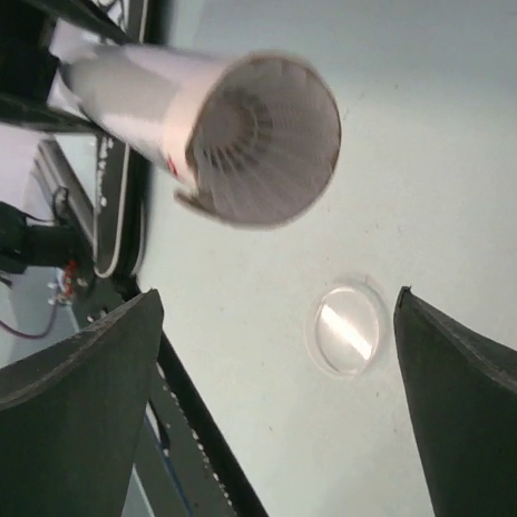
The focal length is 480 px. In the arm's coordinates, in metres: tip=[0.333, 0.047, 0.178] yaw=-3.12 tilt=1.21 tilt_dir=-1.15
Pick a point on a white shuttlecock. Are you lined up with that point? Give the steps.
White shuttlecock: at (230, 120)
Spot straight below the gripper: (494, 310)
Error right in the image ≈ -0.045 m
Error up in the image ≈ 0.079 m
Image right, in the arm's axes = (cos(yaw), sin(yaw)) = (cos(-3.12), sin(-3.12)) = (-1.000, -0.022)
Image up, in the arm's axes = (-sin(yaw), cos(yaw)) = (0.022, -1.000)
Move = error right × image right + error up × image up = -0.045 × (-1.000, -0.022) + 0.079 × (0.022, -1.000) = (0.047, -0.078) m
New position = tip + move = (0.333, 0.047) + (0.047, -0.078) = (0.380, -0.031) m
Length of the move = √(0.047² + (-0.078)²) = 0.091 m
Lined up (within 0.02 m)? 0.091 ≥ 0.02, so no
